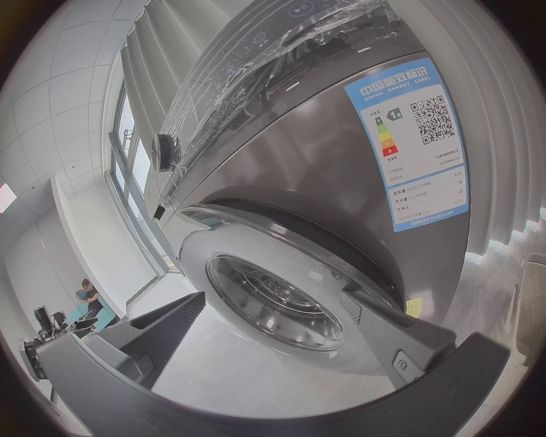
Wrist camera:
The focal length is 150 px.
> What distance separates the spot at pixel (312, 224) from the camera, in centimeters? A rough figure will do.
13 cm or so.
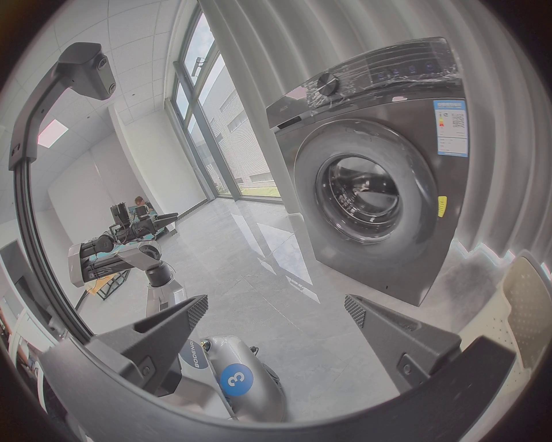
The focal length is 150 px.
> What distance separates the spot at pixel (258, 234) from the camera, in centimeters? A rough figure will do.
141 cm or so.
